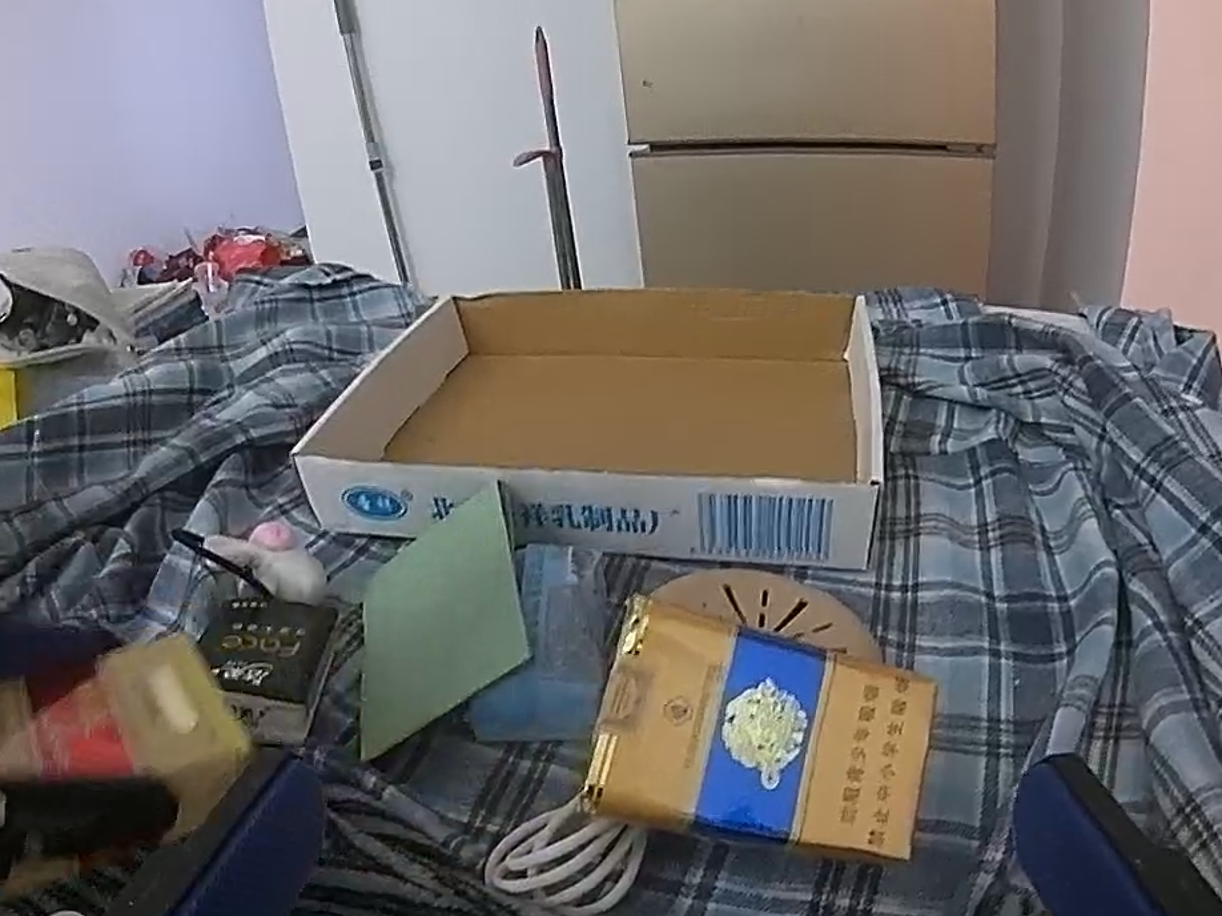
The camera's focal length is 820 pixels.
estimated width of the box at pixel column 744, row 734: 5.1 centimetres.
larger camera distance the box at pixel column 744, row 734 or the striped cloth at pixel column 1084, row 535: The striped cloth.
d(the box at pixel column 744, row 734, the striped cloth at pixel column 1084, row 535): 18.3 centimetres.
